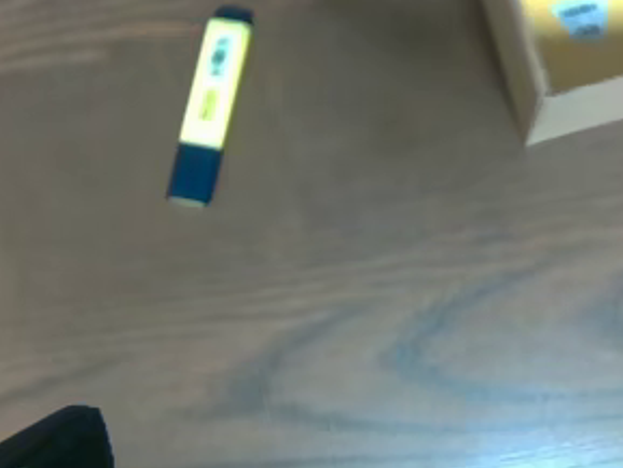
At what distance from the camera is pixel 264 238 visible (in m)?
0.410

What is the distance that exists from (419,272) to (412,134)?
78 millimetres

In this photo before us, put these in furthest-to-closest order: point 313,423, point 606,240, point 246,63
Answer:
1. point 246,63
2. point 313,423
3. point 606,240

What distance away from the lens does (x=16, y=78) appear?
455mm

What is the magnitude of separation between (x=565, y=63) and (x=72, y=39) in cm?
29.8

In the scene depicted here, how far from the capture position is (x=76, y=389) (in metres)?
0.428

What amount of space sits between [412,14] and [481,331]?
0.611ft

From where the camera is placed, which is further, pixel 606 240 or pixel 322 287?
pixel 322 287

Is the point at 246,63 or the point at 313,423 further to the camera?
the point at 246,63

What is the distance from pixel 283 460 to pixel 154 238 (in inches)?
5.77

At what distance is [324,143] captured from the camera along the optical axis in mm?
406

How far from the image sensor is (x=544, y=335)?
36.9 cm

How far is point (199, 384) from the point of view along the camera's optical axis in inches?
16.18

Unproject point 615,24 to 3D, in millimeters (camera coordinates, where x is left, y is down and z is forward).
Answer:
(-165, -113, 357)

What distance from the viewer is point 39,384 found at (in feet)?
1.421

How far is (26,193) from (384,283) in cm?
22.5

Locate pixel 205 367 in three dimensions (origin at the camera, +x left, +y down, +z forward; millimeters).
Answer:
(58, 75, 411)

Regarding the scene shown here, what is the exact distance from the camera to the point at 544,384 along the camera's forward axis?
36.7cm

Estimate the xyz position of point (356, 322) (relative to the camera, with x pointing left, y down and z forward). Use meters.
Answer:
(-0.026, 0.049, 0.393)

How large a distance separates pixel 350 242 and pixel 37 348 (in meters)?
0.195

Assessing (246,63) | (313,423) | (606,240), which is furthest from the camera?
(246,63)

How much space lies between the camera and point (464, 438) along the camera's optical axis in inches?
14.73
